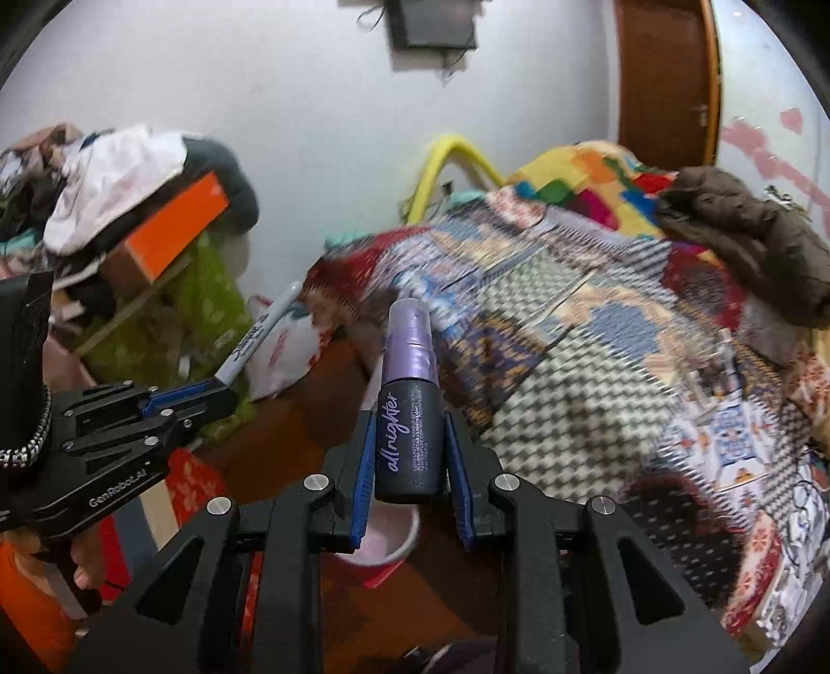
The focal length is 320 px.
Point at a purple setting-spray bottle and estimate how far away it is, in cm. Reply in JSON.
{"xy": [410, 471], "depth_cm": 9.7}
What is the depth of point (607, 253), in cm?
59.5
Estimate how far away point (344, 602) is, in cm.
54.8
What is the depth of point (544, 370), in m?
0.38
